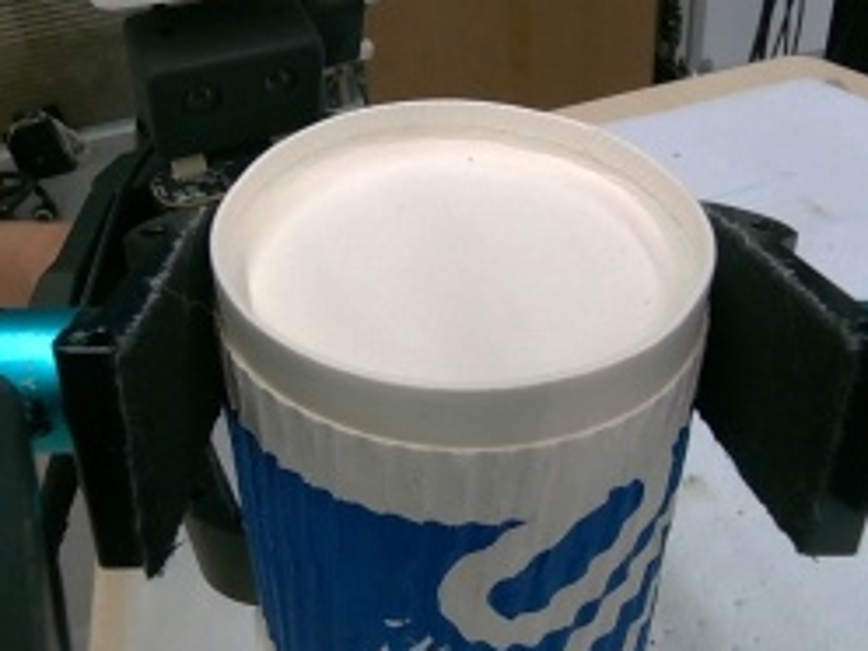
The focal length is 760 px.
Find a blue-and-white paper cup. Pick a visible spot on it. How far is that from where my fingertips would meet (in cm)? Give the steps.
Where the fingertips would meet: pixel (451, 358), depth ≈ 11.2 cm
Blue-and-white paper cup: pixel (467, 257), depth ≈ 9.2 cm
Forward = object depth - fingertip depth = 9.2 - 11.2 = -2.0 cm
Right of the fingertips ≈ 0.0 cm
Down from the fingertips ≈ -1.4 cm
Straight-line distance = √(forward² + right² + down²) = √((-2.0)² + 0.0² + (-1.4)²) = 2.4 cm
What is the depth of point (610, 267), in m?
0.091
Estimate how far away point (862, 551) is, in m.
0.246
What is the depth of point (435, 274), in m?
0.090
